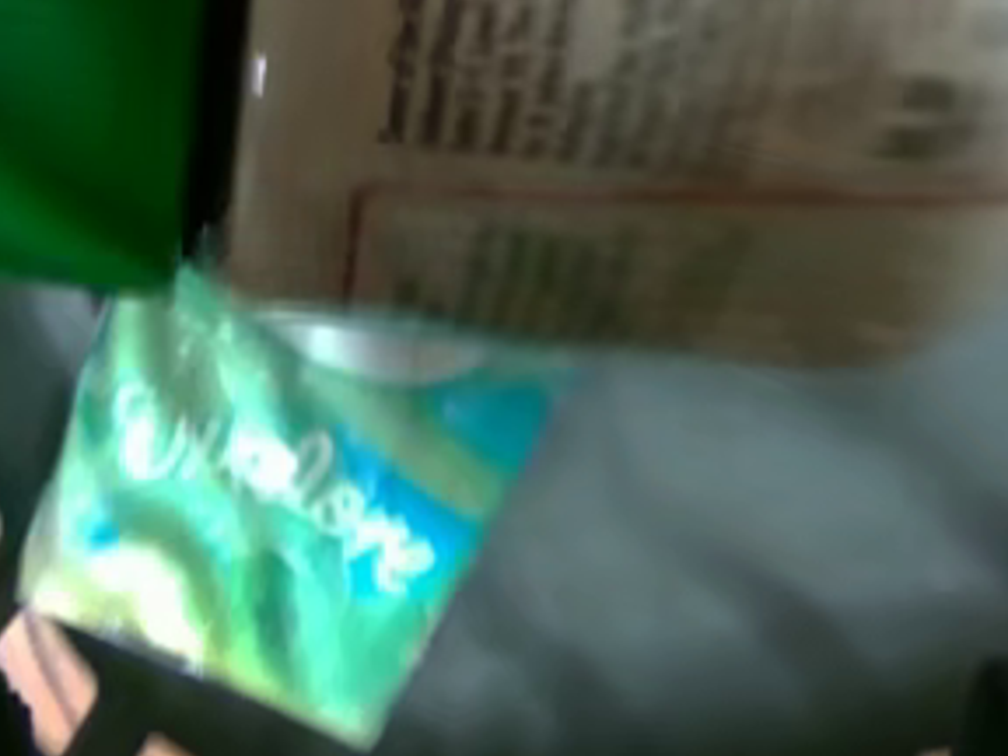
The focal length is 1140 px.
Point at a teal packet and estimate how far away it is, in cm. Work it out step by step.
Pixel: (295, 449)
Endpoints: (77, 392), (470, 558)
Size in pixels = sqrt((470 - 77)**2 + (558 - 392)**2) = 427 px
True size ~ 5.1 cm
Depth = focal length * true size / size in pixels = 1140 * 5.1 / 427 = 13.6 cm
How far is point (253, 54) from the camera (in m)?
0.069
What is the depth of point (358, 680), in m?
0.144
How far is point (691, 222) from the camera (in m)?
0.074
